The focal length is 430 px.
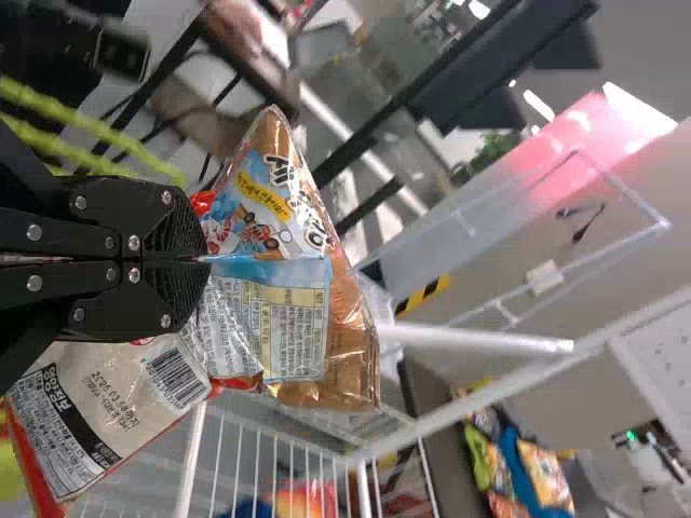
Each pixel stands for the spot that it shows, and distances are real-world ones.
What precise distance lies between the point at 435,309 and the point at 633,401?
88.8 centimetres

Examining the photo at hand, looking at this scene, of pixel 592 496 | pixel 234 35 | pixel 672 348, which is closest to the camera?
pixel 672 348

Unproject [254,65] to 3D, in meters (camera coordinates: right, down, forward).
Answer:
(-0.255, -0.510, 1.126)

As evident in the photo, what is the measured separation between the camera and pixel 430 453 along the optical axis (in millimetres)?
1086

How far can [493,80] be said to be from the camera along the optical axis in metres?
1.673

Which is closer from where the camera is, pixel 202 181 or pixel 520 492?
pixel 520 492

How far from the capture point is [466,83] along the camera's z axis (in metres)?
1.687

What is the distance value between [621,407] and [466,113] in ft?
4.537

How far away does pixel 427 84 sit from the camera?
1.698 metres

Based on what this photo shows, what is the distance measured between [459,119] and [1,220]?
1.831 m

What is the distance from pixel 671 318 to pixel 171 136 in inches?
95.42

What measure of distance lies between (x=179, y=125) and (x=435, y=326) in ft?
4.620

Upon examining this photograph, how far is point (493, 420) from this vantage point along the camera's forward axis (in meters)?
1.449

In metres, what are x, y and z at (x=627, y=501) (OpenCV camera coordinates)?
(3.388, 3.001, 5.151)

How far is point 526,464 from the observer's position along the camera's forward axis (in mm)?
1280

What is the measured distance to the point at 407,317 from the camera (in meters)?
2.146

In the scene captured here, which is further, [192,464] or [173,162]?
[173,162]

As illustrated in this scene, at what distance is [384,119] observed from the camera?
1.846 meters

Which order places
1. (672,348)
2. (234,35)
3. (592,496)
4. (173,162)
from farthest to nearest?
(592,496) → (173,162) → (234,35) → (672,348)

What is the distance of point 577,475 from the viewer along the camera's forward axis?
4.681 metres

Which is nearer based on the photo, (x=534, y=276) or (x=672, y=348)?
(x=672, y=348)

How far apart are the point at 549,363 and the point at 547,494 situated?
105.2cm

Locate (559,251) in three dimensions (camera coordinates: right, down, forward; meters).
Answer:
(0.852, -0.018, 1.724)
